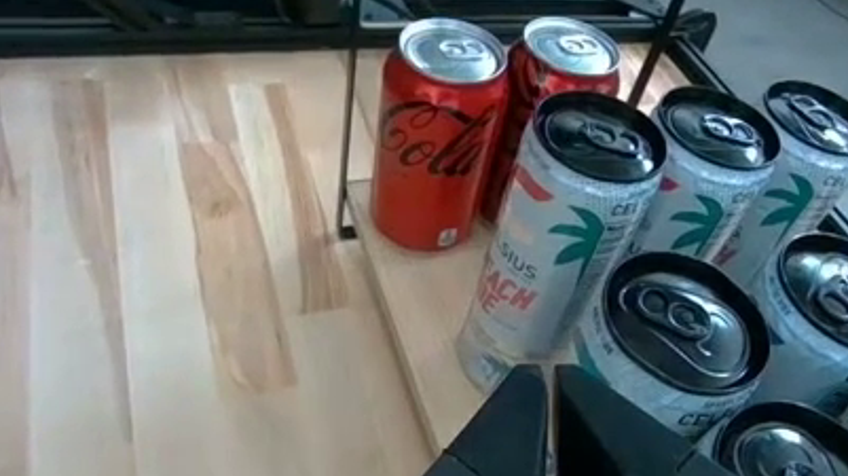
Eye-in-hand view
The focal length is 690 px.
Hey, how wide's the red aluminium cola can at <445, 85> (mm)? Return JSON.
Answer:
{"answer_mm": 59}
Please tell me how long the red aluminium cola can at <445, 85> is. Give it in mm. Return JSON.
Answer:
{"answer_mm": 123}
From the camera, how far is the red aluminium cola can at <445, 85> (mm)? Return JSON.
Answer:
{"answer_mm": 322}
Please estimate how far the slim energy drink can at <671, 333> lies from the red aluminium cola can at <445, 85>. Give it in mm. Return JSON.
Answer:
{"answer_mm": 175}
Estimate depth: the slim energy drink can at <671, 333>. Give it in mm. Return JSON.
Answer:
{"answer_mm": 207}
